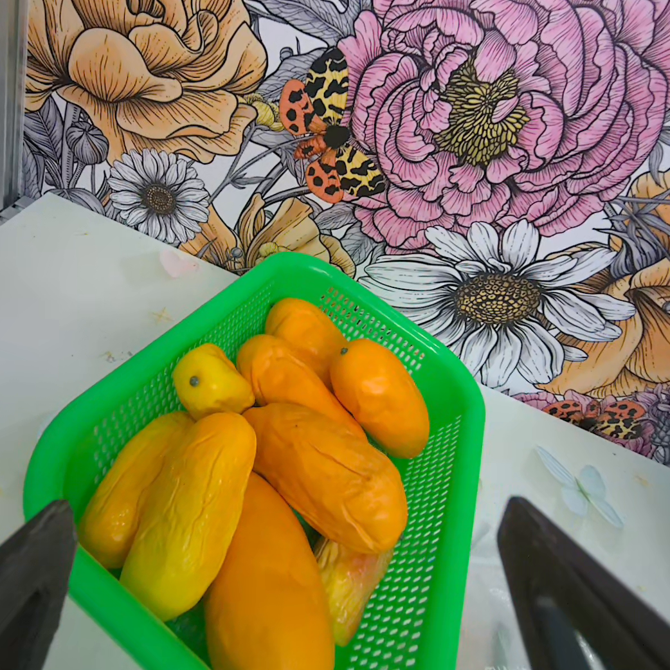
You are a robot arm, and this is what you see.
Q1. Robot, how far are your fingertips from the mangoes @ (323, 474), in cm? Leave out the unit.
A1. 22.1

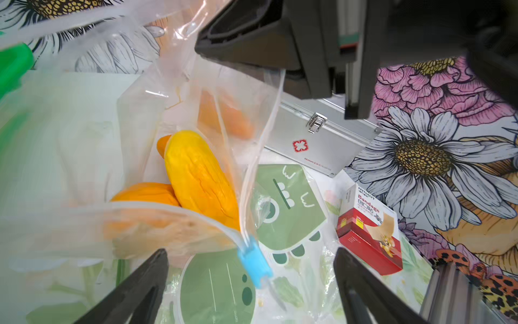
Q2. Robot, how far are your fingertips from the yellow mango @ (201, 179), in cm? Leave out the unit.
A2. 10.0

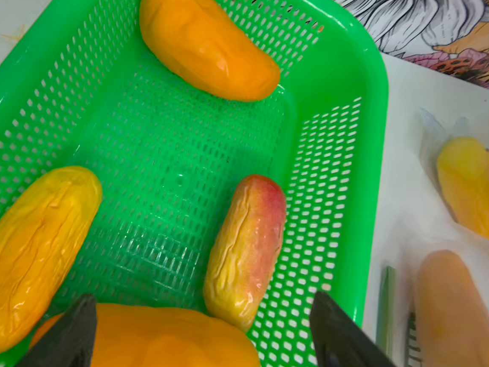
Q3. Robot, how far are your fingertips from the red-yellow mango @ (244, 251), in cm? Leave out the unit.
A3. 13.8

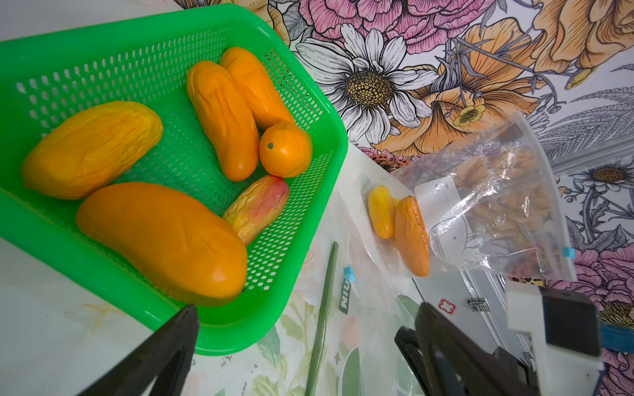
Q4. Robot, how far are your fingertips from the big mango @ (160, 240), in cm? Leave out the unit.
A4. 15.9

